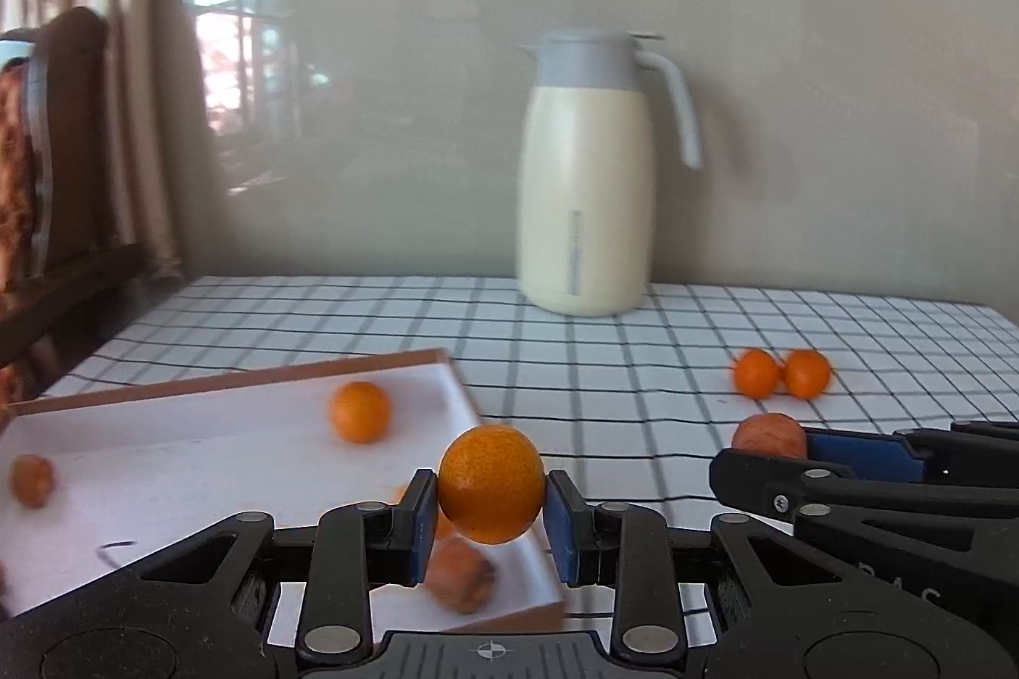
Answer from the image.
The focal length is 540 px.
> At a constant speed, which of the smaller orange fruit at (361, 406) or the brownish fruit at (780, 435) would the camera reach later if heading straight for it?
The smaller orange fruit.
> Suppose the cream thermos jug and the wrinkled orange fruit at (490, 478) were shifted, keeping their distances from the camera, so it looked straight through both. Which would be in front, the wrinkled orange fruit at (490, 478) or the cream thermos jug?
The wrinkled orange fruit.
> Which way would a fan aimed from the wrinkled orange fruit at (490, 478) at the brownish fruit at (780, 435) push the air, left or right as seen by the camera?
Right.
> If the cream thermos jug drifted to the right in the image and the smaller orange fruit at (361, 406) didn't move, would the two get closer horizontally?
No.
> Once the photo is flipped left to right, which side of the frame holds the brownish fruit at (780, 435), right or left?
Left.
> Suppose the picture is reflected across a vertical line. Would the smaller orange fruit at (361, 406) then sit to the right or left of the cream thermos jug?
Right.
